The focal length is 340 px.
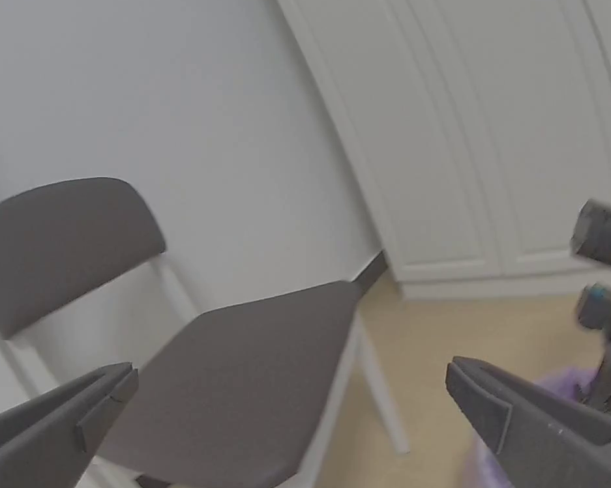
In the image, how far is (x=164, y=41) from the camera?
88.1 centimetres

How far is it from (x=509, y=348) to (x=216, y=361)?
0.752 meters

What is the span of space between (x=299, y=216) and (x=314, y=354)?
32.77 inches

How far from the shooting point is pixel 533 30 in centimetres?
60.1

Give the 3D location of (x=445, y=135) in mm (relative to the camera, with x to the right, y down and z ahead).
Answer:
(395, -293, 875)

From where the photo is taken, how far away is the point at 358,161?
1.099 m

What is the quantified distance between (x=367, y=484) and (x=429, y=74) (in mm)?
997

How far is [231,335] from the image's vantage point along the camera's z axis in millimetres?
547

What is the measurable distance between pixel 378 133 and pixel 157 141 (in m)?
0.663

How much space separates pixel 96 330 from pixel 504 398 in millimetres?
869

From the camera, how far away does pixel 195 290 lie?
91.6 centimetres

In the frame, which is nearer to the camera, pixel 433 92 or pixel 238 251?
pixel 433 92

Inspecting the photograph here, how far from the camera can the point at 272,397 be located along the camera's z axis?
14.38 inches

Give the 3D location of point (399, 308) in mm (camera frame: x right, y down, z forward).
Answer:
(346, 241, 1231)

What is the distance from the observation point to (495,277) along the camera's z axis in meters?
0.995

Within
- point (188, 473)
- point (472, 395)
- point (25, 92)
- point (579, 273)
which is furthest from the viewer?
point (579, 273)

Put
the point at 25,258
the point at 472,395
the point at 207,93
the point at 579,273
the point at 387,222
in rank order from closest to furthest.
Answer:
the point at 472,395
the point at 25,258
the point at 579,273
the point at 207,93
the point at 387,222

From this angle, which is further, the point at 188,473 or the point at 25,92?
the point at 25,92

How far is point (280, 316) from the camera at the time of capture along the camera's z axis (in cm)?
54.8

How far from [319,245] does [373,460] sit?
2.491 feet

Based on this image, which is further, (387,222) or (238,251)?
(387,222)

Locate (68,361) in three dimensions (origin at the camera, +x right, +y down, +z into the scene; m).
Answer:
(-0.544, 0.291, 0.666)

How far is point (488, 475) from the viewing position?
0.346 m
